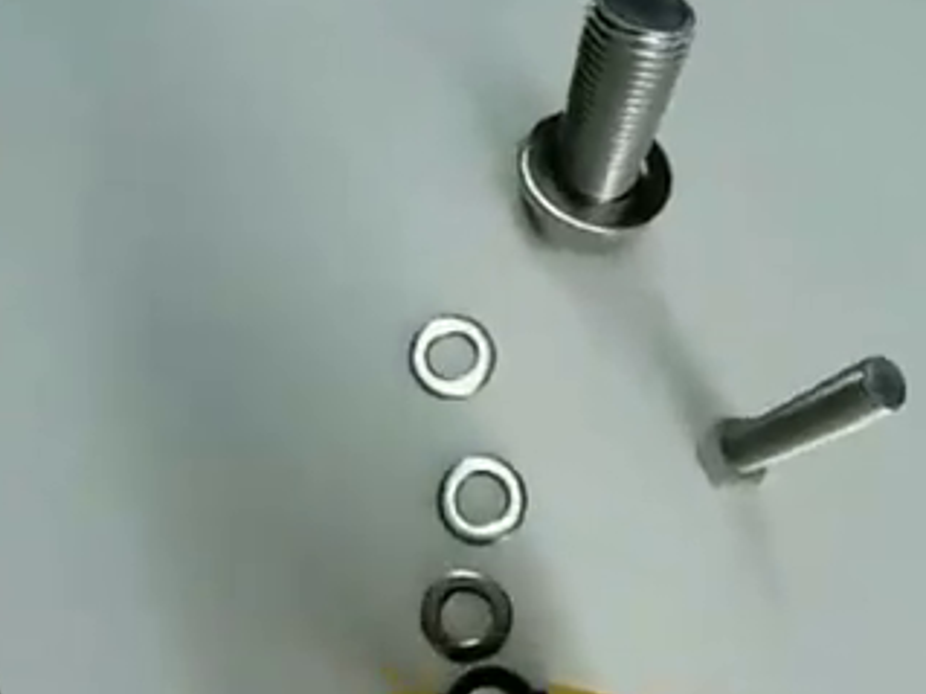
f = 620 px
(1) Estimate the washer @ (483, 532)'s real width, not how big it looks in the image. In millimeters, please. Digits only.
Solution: 18
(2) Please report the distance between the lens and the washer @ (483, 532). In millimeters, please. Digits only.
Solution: 131
